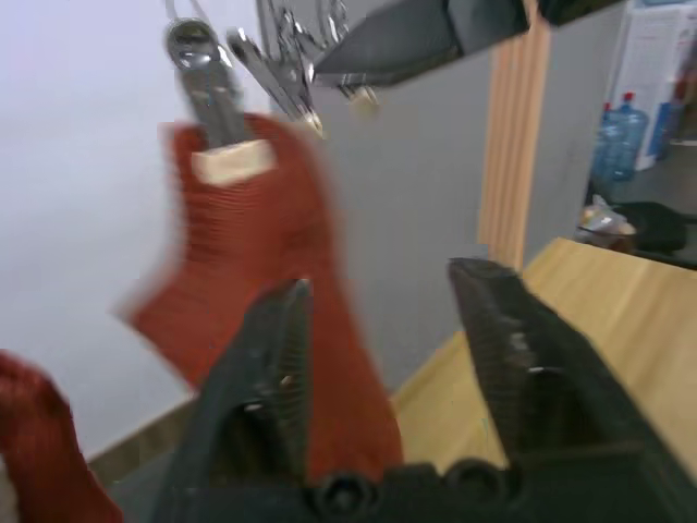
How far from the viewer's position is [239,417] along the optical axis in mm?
65

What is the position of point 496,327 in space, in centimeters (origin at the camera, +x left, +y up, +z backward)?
(-2.5, -1.3, -7.6)

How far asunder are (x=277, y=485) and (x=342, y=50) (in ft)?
0.468

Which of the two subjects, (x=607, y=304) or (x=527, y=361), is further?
(x=607, y=304)

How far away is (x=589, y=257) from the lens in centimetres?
51.0

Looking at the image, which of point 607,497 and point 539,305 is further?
point 539,305

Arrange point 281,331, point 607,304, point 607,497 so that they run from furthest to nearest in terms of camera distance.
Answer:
point 607,304 → point 281,331 → point 607,497

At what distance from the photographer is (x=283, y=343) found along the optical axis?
0.075 m

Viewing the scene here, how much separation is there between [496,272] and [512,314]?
1.6 centimetres

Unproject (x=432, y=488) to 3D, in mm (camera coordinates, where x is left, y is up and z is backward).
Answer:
(-11, -31, -57)

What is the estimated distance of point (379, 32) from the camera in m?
0.146

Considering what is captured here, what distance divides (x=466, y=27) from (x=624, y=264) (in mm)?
455

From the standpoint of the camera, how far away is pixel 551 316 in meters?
0.077

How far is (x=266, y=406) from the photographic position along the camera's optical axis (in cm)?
6.5

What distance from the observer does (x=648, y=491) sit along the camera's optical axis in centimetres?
5.2

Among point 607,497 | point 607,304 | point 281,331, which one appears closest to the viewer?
point 607,497

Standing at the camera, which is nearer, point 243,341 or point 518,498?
point 518,498

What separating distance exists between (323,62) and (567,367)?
5.36 inches

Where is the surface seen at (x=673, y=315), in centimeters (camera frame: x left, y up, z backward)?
(-31.4, -5.9, -41.5)

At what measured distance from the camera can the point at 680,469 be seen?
0.057 meters

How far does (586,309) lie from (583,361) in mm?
414

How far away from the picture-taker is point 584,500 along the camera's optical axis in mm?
52

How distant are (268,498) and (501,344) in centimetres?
4.4
